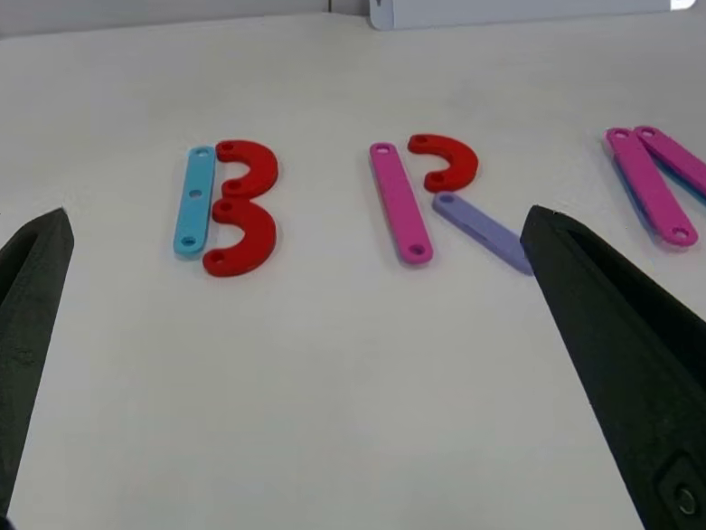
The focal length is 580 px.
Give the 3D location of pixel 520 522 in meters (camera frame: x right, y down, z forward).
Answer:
(0.067, 0.106, 0.256)

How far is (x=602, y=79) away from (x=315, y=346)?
373 millimetres

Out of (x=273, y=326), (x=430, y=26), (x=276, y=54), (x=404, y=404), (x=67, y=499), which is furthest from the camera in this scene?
(x=430, y=26)

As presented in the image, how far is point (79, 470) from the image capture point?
0.839 ft

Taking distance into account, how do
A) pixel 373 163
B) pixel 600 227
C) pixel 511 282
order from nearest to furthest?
pixel 511 282 → pixel 600 227 → pixel 373 163

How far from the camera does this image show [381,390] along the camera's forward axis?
0.977 feet

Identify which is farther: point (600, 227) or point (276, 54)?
point (276, 54)

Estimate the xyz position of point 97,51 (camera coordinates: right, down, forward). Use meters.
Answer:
(-0.270, -0.227, 0.576)

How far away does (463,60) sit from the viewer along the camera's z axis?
21.86 inches

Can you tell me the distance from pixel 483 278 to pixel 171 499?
210mm

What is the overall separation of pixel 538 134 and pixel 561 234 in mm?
374

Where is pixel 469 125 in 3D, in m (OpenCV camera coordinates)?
(0.089, -0.110, 0.474)

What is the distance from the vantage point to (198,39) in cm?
59.6

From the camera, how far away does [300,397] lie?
29.1cm

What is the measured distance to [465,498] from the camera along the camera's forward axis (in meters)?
0.26

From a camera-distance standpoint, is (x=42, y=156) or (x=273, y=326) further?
(x=42, y=156)

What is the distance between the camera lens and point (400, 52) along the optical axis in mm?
569

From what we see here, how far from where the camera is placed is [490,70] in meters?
0.54

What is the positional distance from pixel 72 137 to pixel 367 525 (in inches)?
15.04

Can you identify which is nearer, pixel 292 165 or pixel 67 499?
pixel 67 499

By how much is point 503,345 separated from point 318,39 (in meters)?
0.40

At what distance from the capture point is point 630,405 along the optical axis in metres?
0.10

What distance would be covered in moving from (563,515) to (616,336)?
189 mm
